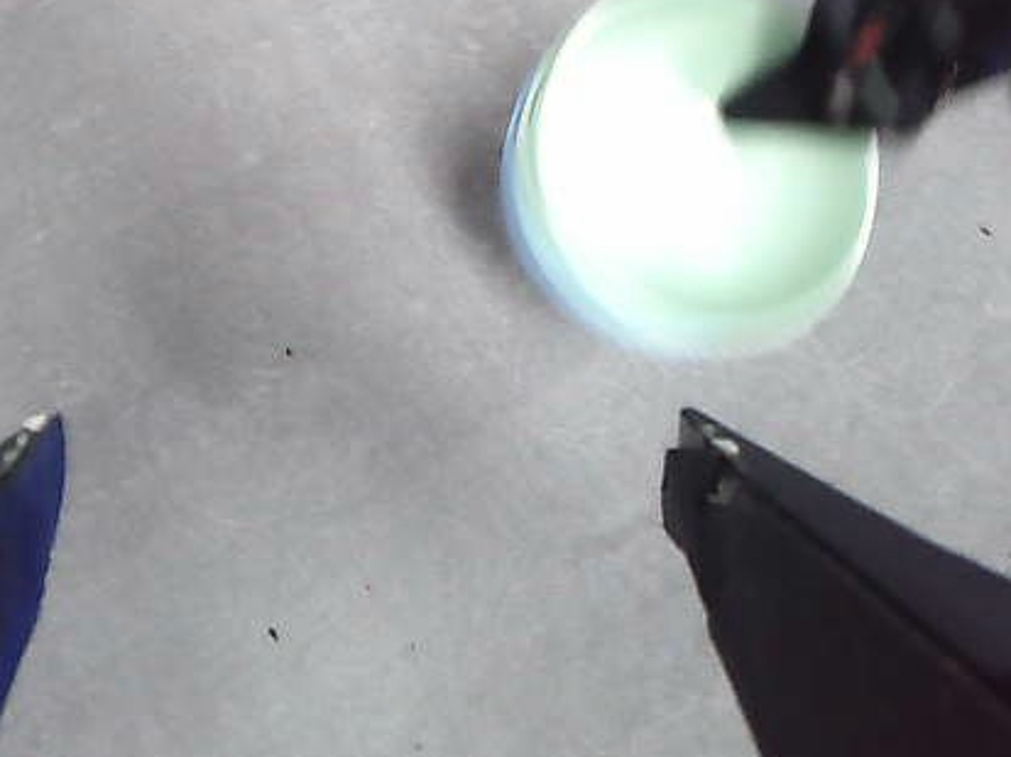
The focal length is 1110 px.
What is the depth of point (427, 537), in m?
0.48
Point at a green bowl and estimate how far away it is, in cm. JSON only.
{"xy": [689, 231], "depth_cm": 44.3}
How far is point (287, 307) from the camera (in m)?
0.53
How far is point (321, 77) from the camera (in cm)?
59.0
